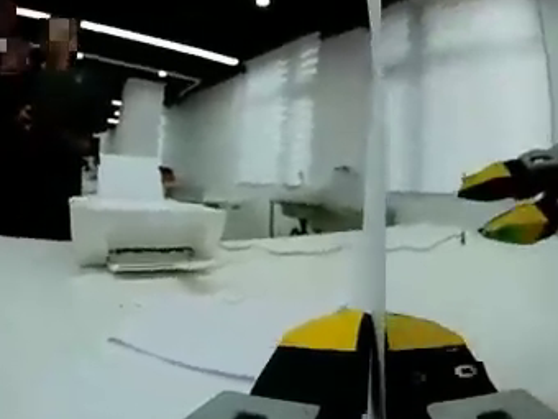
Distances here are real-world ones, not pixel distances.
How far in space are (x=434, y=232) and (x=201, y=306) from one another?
4.312 ft

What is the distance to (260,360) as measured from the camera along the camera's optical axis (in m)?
0.426

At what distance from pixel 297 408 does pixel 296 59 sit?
4.156m

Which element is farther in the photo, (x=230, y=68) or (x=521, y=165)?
(x=230, y=68)

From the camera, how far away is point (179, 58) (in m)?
4.850

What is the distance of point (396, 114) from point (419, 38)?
70.7cm

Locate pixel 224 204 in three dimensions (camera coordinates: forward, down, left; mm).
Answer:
(3592, -40, 573)

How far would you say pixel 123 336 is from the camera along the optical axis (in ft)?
1.467

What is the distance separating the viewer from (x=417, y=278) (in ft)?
2.661

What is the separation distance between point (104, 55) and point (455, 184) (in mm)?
4904

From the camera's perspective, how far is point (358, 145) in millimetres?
3098

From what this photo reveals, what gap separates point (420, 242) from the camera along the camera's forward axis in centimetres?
130.9

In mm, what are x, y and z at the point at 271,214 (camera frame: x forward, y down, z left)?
(3476, 50, 74)

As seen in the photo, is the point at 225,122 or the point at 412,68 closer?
the point at 412,68

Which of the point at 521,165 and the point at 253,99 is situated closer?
the point at 521,165

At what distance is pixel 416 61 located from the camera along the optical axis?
8.456 ft

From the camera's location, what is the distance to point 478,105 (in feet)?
7.117
